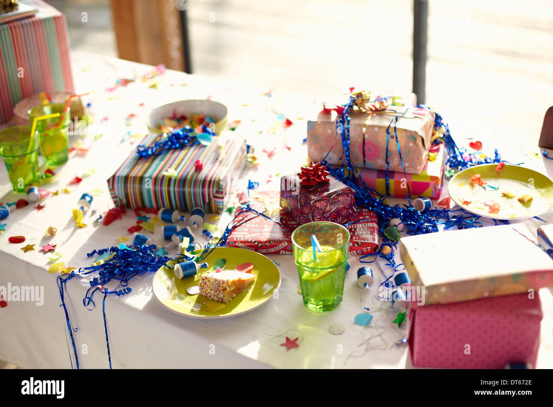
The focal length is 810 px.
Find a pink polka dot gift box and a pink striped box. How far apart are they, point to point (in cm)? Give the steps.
Pink polka dot gift box: pixel (476, 332), depth ≈ 102.9 cm
Pink striped box: pixel (186, 181), depth ≈ 135.2 cm
Gap in the image plane ≈ 45.4 cm
Depth gap = 135.2 − 102.9 = 32.3 cm
Distance = √(gap in the image plane² + depth gap²) = √(45.4² + 32.3²) = 55.7 cm
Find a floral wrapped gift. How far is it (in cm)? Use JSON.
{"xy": [374, 136], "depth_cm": 134.5}
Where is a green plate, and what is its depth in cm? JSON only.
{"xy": [203, 304], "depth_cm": 113.9}
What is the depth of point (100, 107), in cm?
179.7
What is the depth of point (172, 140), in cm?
145.0
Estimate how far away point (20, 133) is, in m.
1.50
